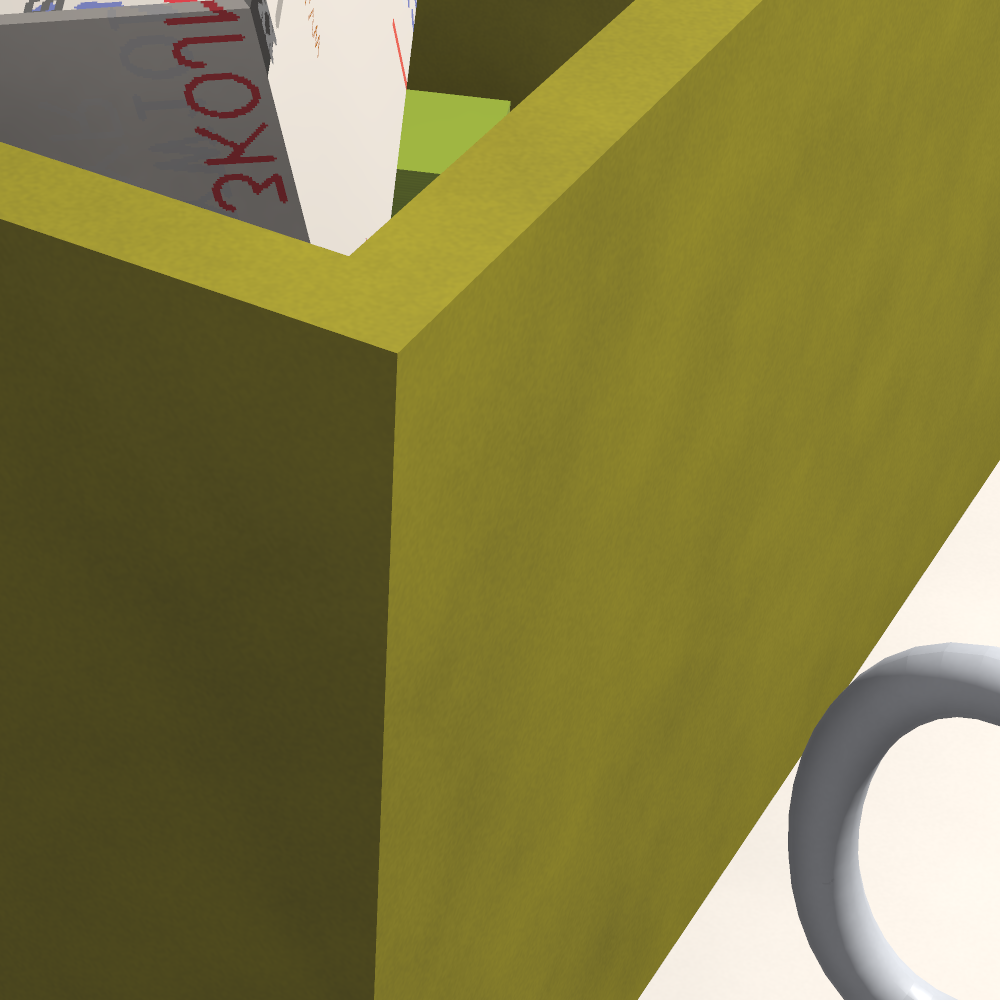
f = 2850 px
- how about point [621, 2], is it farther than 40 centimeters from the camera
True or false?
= true
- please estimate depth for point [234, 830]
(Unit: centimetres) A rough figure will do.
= 33
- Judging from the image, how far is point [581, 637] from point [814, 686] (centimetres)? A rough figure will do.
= 13
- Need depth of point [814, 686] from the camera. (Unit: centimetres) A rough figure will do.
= 48
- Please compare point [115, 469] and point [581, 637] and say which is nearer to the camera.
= point [115, 469]
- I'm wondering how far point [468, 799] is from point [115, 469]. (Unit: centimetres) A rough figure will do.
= 6
